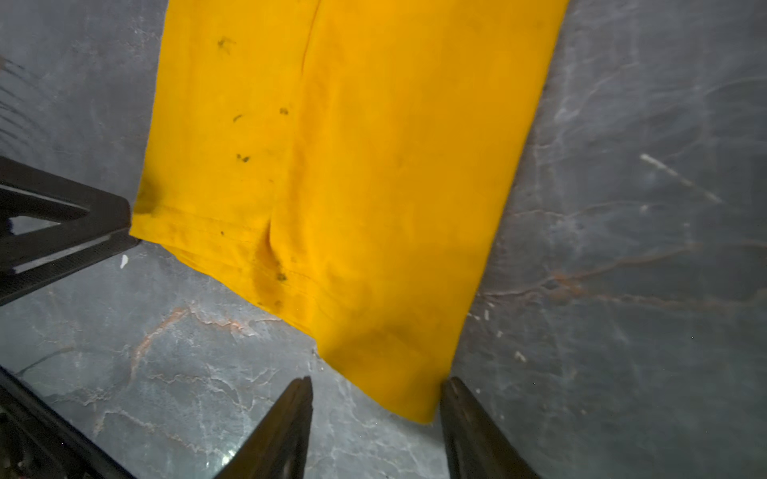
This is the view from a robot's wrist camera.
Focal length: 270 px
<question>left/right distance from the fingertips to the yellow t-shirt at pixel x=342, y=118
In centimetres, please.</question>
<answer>left 1.5</answer>
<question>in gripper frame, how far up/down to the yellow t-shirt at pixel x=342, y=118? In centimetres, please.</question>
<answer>up 8.0</answer>
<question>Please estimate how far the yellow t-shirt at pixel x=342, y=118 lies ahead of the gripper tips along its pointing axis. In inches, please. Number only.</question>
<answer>2.2</answer>
